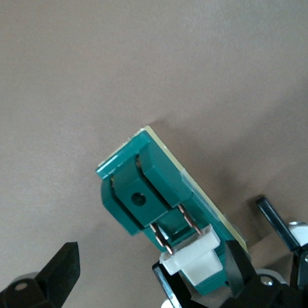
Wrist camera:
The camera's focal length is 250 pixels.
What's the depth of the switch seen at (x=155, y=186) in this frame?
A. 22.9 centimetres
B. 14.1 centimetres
B
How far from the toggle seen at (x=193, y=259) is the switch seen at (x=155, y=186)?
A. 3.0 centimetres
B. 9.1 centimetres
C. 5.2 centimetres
C
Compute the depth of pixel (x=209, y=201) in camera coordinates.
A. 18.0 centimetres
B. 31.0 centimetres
A
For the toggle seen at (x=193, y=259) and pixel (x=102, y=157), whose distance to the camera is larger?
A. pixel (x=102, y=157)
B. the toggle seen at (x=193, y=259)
A
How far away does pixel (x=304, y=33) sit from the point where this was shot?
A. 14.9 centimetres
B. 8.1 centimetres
A
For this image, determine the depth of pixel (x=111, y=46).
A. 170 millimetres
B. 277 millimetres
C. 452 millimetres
A
